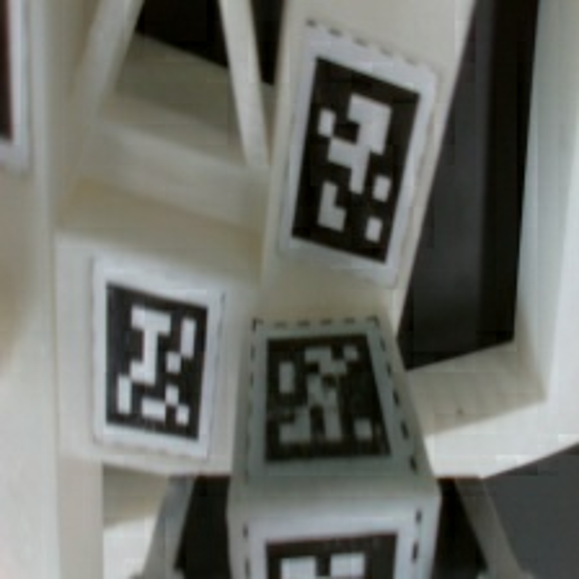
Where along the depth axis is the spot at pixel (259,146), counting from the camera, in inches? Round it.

4 in

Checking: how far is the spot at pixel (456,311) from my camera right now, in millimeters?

210 mm

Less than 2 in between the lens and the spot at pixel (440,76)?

Nope

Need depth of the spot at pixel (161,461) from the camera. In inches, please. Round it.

4 in

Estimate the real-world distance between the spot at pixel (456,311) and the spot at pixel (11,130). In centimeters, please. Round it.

19 cm

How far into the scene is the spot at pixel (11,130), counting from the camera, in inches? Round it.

3 in

